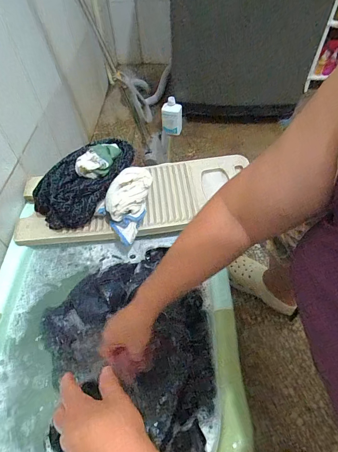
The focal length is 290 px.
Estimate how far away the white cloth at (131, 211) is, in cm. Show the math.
Endpoints: (141, 166), (124, 244)
Physical size ≈ 18.0 cm
Size in pixels = √((141 − 124)² + (244 − 166)²) = 80 px
Depth = focal length × physical size / size in pixels = 290 × 18.0 / 80 = 65.2 cm
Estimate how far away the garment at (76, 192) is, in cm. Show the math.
Endpoints: (116, 138), (50, 228)
Physical size ≈ 25.4 cm
Size in pixels = √((116 − 50)² + (228 − 138)²) = 112 px
Depth = focal length × physical size / size in pixels = 290 × 25.4 / 112 = 65.8 cm
